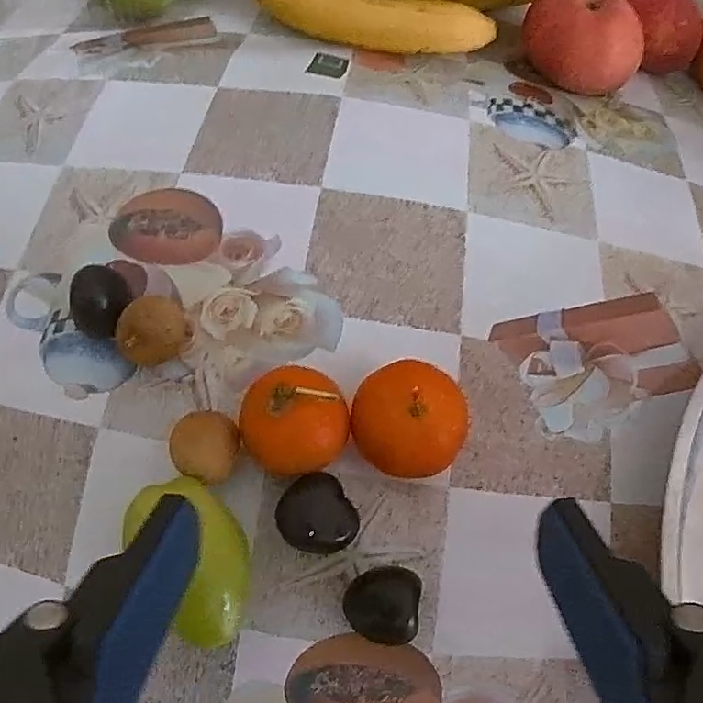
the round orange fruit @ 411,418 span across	3.8cm
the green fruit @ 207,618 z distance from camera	14.8cm
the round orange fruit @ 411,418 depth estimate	17.6cm
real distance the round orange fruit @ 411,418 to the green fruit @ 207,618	8.8cm
